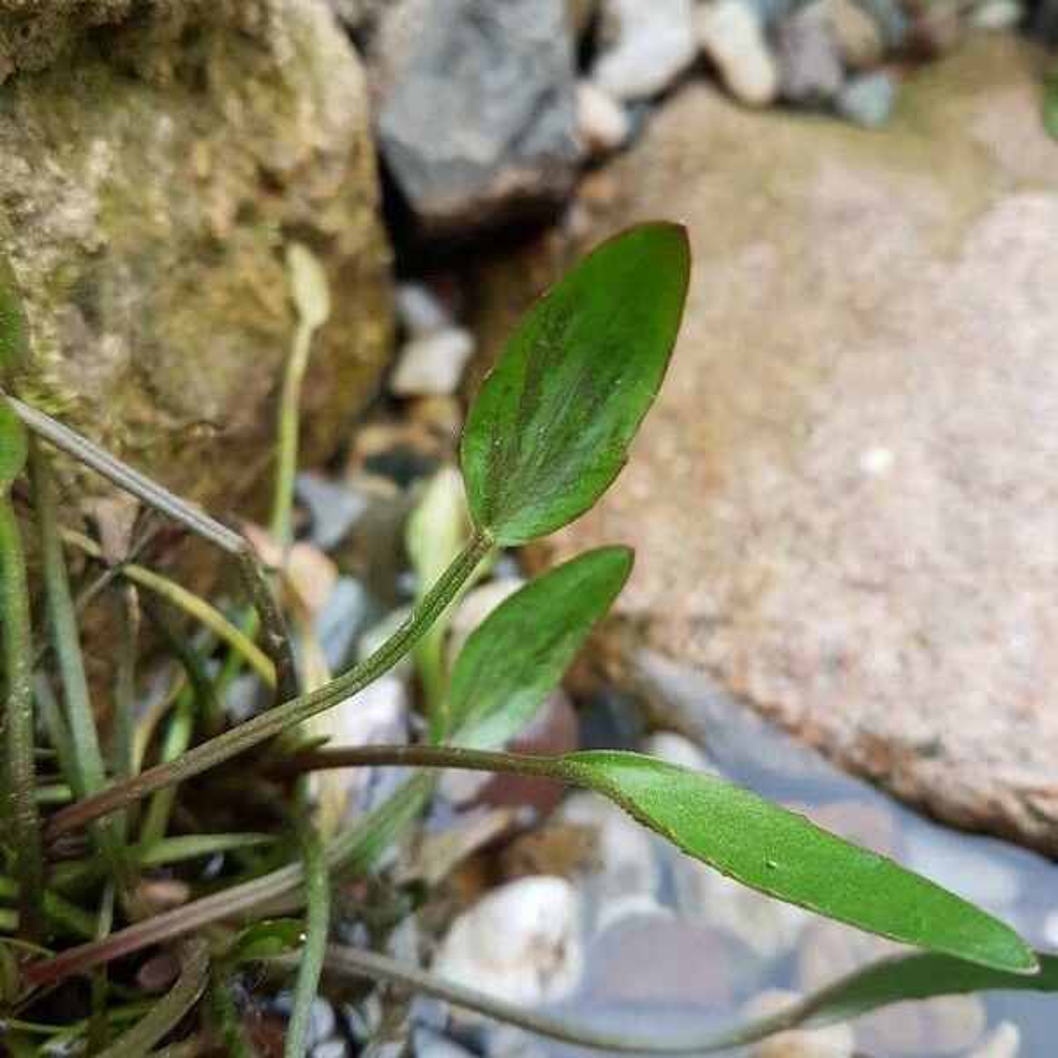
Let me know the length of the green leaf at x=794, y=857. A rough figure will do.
~2in
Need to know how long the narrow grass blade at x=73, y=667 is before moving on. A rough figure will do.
~2in
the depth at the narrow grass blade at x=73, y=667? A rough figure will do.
~9in
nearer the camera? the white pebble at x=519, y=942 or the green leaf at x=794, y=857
the green leaf
